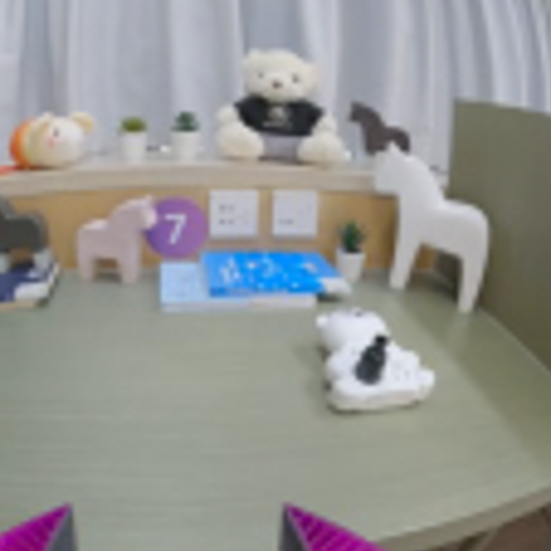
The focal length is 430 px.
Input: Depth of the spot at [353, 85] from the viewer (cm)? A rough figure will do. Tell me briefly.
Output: About 122 centimeters.
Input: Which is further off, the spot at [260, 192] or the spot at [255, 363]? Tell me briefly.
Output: The farther one is the spot at [260, 192].
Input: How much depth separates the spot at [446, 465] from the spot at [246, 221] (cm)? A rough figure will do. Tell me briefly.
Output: The gap is 40 centimeters.
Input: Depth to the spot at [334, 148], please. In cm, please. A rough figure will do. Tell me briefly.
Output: Estimated at 79 centimeters.
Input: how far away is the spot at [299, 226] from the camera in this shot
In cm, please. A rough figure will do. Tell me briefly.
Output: 81 centimeters from the camera.
